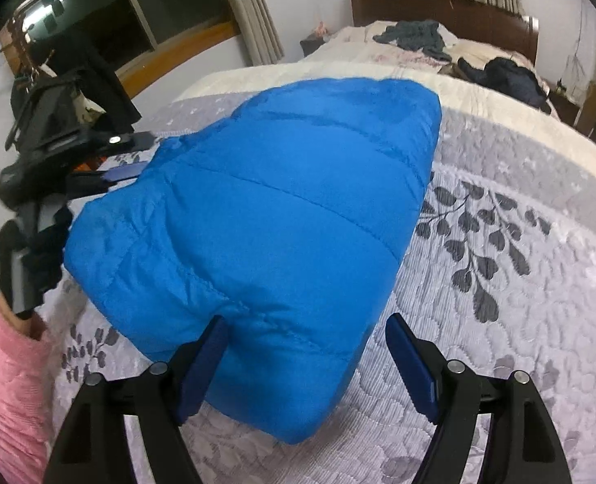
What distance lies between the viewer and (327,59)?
49.26 inches

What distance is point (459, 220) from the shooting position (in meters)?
0.20

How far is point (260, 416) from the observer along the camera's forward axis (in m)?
0.10

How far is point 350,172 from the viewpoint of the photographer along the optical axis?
147mm

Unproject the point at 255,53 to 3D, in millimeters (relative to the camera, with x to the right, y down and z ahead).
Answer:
(-324, -1376, 1427)

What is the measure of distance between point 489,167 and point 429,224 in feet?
0.42

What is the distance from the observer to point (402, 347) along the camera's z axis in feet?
0.29

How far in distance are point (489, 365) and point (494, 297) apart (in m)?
0.06

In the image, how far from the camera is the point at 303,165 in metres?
0.14

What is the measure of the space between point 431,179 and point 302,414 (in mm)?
242

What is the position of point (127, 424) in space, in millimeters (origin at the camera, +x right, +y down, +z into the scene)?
(-177, 183, 159)

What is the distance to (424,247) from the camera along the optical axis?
7.72 inches

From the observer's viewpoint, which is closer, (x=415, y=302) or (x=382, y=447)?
(x=382, y=447)

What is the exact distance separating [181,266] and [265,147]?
0.285 ft

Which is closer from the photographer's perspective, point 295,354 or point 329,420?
point 295,354

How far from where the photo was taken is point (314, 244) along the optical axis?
131 millimetres
